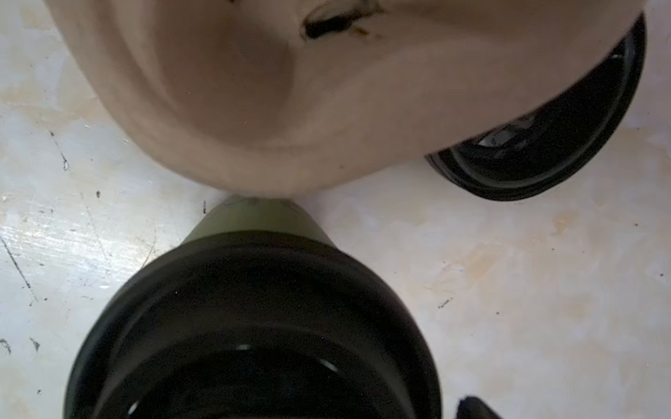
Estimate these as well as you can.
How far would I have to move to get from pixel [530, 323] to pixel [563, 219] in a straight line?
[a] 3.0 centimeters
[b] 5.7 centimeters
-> b
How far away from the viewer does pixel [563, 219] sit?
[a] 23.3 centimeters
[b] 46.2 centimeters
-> a
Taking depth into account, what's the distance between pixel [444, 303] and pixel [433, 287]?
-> 1.1 centimeters
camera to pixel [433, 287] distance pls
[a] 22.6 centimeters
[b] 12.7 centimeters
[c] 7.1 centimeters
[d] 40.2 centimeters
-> a
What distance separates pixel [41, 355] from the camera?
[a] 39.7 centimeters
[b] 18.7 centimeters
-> b
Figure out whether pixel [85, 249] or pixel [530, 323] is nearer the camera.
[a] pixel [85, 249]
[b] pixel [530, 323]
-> a
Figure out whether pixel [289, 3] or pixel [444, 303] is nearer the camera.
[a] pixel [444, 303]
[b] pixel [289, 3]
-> b
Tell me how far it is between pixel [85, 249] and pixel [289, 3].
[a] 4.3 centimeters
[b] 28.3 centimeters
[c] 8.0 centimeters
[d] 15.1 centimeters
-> d
